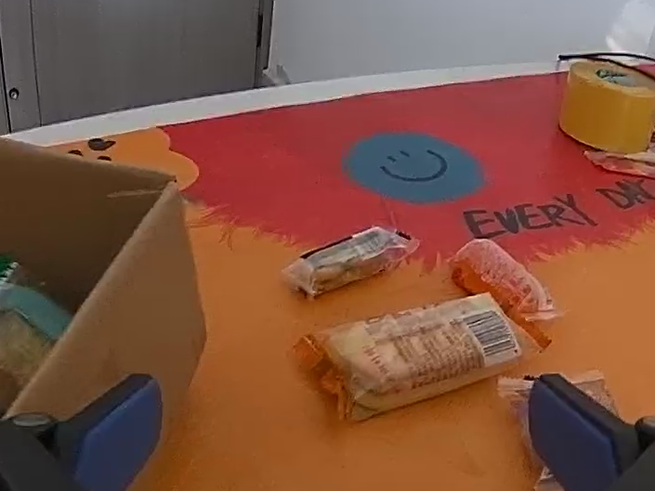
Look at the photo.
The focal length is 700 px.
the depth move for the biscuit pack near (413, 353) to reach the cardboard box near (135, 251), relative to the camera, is closer
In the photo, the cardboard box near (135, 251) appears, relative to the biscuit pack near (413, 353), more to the left.
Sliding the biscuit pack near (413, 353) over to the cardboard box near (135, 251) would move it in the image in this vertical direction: up.
